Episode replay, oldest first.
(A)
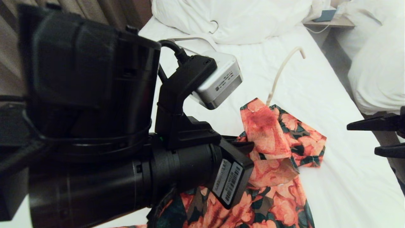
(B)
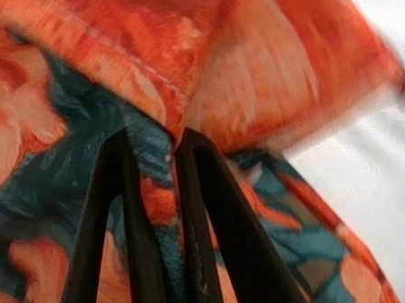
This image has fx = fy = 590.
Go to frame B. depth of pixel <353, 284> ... 39.7 centimetres.
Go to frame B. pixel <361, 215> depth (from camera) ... 43.7 centimetres.
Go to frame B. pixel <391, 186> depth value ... 45.8 centimetres.
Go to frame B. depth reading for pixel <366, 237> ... 43.4 centimetres.
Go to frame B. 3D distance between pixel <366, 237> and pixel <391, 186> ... 4.8 centimetres.
